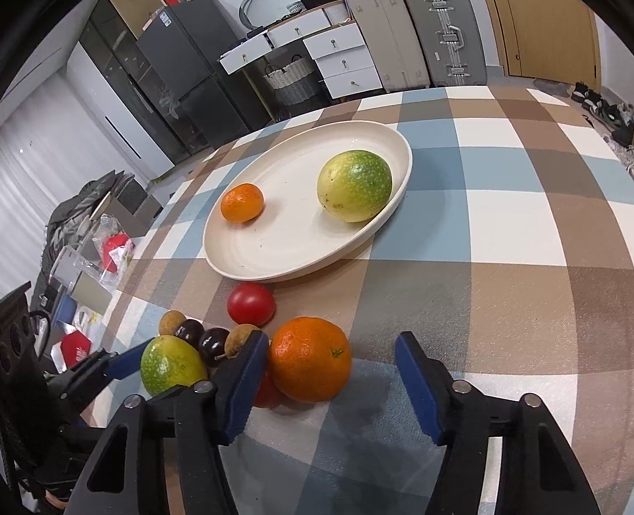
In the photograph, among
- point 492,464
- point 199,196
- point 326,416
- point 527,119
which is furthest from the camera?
point 199,196

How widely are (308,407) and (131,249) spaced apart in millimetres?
831

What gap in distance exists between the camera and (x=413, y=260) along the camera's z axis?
0.17 metres

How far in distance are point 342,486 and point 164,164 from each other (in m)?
3.81

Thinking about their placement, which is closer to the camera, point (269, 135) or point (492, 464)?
point (492, 464)

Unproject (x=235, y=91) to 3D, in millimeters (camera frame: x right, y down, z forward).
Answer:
(-715, -1429, 1809)

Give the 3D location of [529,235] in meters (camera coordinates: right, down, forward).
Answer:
(0.148, -0.018, 0.135)

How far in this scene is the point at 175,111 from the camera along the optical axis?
2144mm

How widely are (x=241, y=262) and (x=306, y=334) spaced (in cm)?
13.4

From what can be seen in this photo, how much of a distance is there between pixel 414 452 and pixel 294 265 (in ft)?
0.53

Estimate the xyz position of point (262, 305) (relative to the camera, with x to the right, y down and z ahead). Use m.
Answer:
(-0.038, 0.033, 0.176)

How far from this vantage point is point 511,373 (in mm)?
98

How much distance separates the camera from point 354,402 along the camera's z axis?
12.8 cm

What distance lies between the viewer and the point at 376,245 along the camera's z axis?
189mm

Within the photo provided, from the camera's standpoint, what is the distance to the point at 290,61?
5.419 feet

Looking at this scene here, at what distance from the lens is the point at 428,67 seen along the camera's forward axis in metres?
1.23

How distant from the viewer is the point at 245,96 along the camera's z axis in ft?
6.23

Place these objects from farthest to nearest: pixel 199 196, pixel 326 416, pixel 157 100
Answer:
pixel 157 100 → pixel 199 196 → pixel 326 416

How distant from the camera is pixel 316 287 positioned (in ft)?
0.62

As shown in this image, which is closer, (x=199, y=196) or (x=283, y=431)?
(x=283, y=431)

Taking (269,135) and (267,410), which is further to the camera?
(269,135)

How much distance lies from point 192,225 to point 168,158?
10.757 ft

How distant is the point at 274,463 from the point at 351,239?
15.2 centimetres
